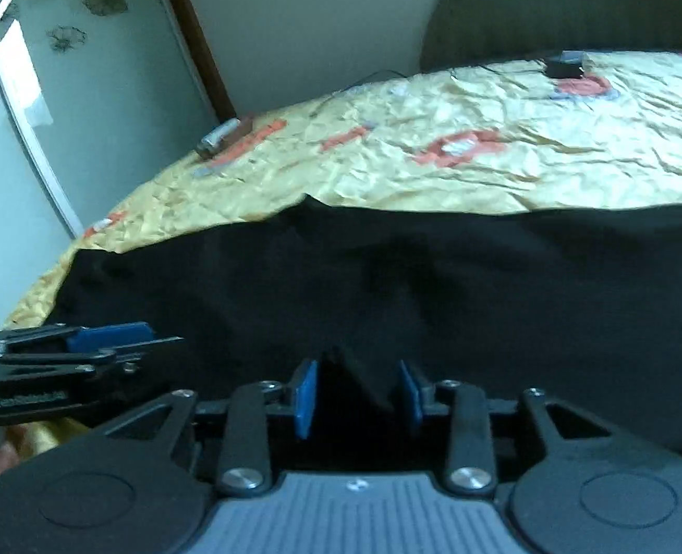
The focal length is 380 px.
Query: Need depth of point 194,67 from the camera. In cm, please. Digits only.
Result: 125.6
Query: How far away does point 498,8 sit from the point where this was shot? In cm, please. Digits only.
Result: 86.1
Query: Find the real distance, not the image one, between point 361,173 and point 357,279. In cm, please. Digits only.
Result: 18.1
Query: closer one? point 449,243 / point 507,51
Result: point 449,243
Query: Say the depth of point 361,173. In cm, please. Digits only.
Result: 37.8
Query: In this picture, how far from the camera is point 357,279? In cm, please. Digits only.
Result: 23.1
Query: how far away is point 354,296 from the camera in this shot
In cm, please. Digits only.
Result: 21.9
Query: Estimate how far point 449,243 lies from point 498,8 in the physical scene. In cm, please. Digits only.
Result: 106.4
